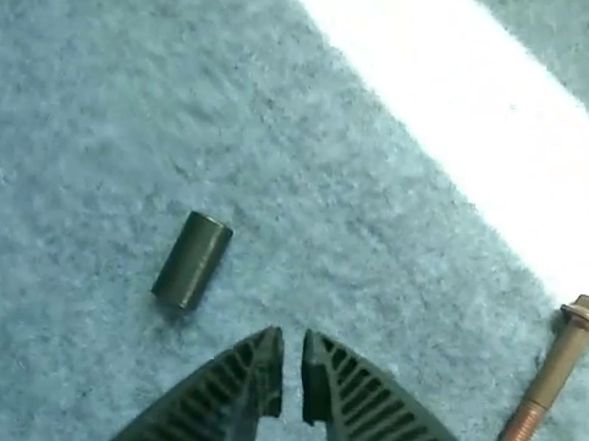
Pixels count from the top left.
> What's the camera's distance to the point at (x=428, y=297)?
The depth is 8.4 in.
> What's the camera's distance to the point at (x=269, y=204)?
The depth is 8.7 in.
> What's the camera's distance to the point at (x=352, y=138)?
The depth is 8.9 in.
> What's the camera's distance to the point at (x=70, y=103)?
The depth is 9.0 in.
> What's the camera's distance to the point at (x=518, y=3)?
The depth is 9.2 in.
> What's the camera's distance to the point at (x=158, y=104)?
The depth is 9.0 in.
